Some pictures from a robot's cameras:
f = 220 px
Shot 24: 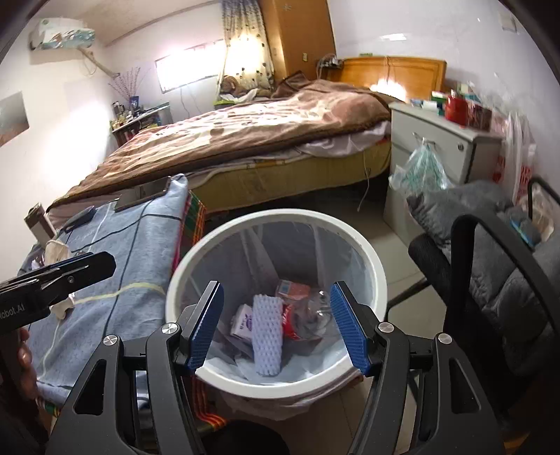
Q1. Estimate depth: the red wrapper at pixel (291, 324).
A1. 263 millimeters

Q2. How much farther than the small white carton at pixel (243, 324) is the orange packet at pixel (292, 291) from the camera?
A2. 49 millimeters

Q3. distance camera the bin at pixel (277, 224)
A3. 309 millimeters

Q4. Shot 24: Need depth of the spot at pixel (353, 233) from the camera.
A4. 248 millimeters

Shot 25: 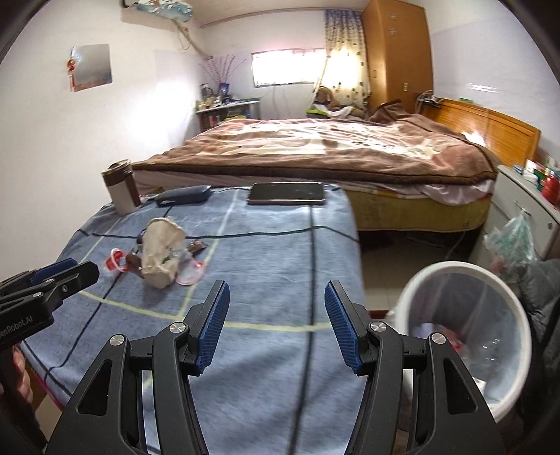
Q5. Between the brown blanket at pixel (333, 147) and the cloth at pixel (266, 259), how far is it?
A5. 843 millimeters

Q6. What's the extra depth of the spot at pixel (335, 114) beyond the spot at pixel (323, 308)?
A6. 1905 millimeters

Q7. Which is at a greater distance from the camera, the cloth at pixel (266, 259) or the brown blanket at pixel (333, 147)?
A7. the brown blanket

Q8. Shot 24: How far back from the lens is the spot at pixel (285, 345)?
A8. 267 millimeters

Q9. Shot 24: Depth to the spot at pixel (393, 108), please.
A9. 613 millimeters

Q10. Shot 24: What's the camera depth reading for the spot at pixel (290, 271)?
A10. 352 millimeters

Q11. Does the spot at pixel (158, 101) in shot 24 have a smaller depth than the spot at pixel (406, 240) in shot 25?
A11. no

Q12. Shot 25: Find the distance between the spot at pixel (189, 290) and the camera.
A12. 262 millimeters

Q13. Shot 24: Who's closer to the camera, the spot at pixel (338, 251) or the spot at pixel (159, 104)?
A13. the spot at pixel (338, 251)

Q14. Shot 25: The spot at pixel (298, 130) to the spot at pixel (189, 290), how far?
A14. 1399 millimeters

